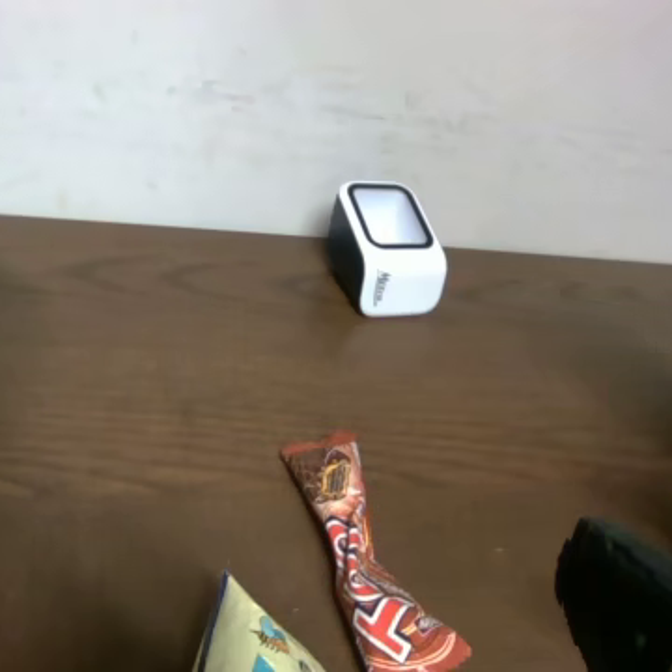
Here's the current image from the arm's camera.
Which way is the red snack pack, left or right of the gripper jaws? Tell me briefly.
=> Right, I think.
How much space is there between your fingertips and the packet at (251, 644)? Tell me briefly.
=> Something like 181 mm.
After a 50 mm push forward along its pointing axis, is the end effector still shy of the red snack pack? (Y/N)
=> Y.
